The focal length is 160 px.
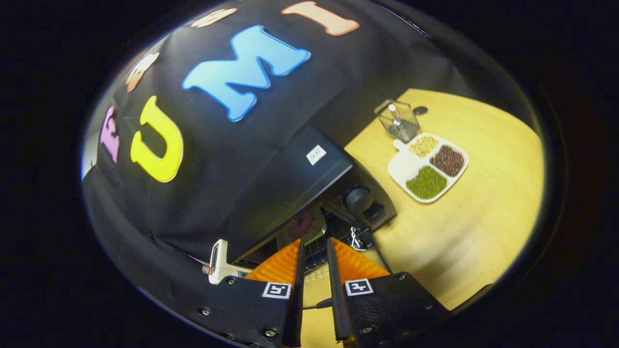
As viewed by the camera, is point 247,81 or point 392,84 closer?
point 247,81

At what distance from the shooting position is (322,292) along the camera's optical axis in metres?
0.264

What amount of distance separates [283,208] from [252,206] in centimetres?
12.2

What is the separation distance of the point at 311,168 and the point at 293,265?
170 millimetres

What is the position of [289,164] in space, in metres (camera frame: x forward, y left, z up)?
(0.308, 0.042, 0.030)

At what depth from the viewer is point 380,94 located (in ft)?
1.457

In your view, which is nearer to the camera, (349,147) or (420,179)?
(420,179)

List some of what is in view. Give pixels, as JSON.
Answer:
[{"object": "clear holder", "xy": [399, 121]}]

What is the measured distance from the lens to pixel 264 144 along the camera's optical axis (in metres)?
0.471

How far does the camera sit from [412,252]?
0.206 metres

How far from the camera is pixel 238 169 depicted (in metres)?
0.492

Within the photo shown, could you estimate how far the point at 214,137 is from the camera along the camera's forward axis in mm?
413

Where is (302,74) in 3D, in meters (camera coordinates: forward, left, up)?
(0.373, 0.024, 0.356)

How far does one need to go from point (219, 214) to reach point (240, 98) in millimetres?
511

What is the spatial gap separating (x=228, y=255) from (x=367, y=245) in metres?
0.291

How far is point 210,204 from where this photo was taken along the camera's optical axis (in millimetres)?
522

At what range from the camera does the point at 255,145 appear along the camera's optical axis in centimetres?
46.5

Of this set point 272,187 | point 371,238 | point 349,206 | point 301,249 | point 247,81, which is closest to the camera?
point 301,249
